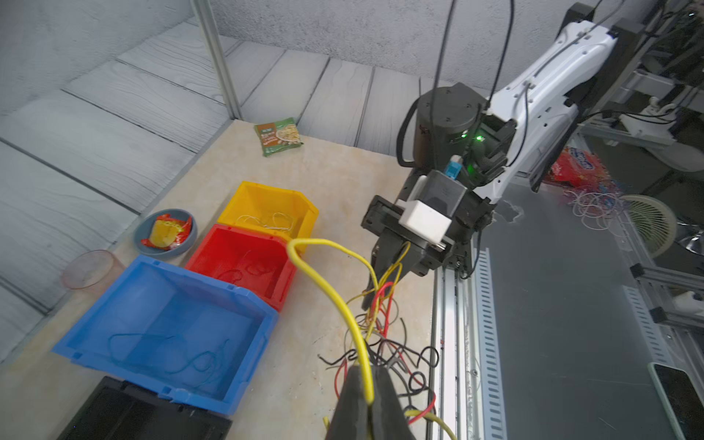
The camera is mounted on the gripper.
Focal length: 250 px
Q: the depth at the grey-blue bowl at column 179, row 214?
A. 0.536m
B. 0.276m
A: A.
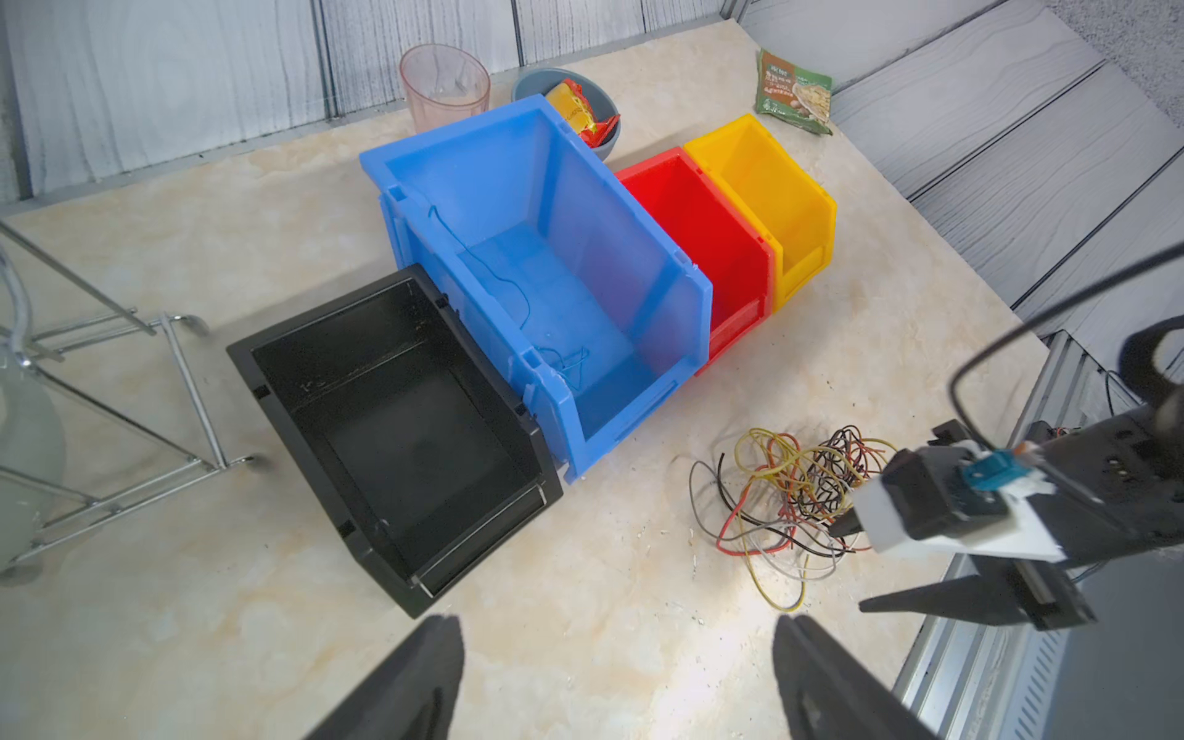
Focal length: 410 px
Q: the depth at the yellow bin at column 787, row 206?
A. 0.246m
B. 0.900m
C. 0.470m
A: C.
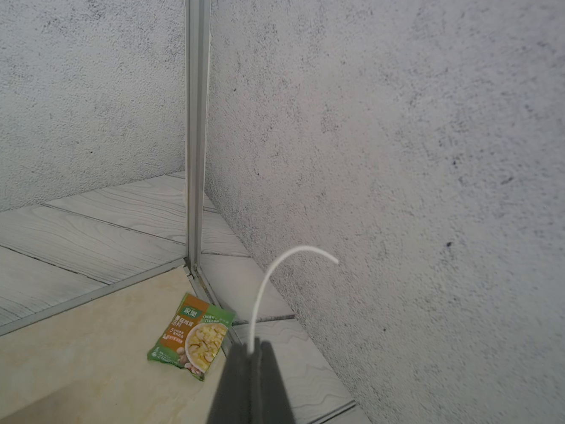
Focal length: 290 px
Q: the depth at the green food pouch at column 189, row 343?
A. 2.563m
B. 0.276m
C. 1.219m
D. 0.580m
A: D.
